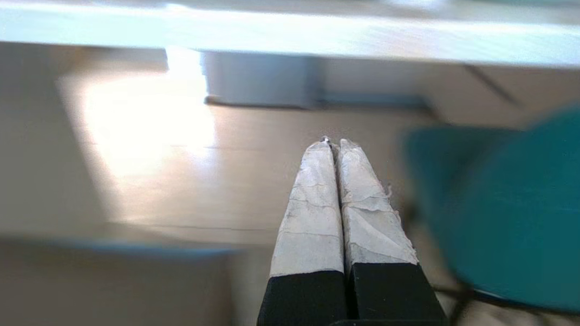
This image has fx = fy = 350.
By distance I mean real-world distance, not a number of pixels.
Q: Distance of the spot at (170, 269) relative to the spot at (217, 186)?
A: 1.16 m
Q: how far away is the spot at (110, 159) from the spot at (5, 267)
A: 1.42 m
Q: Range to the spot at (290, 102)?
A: 2.28 m
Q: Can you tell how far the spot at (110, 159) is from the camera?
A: 1.75 m
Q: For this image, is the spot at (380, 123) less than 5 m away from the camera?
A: yes
